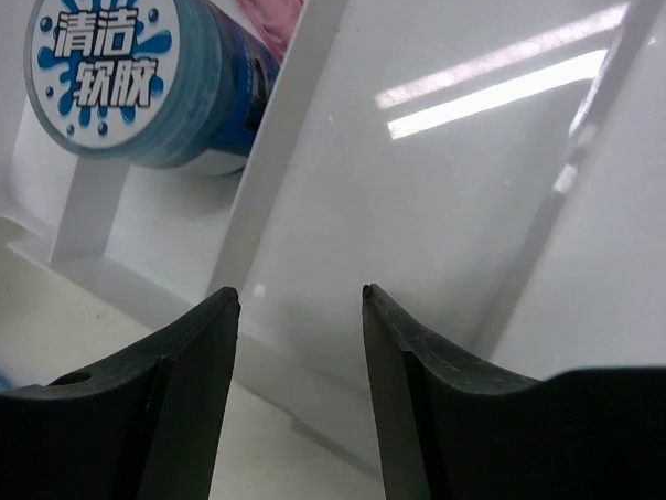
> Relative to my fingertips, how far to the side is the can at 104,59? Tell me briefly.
Should be 5.9 cm to the left.
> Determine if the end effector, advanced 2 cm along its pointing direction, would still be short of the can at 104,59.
Yes
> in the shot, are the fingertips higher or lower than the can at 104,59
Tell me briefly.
In the shot, the fingertips appear lower than the can at 104,59.
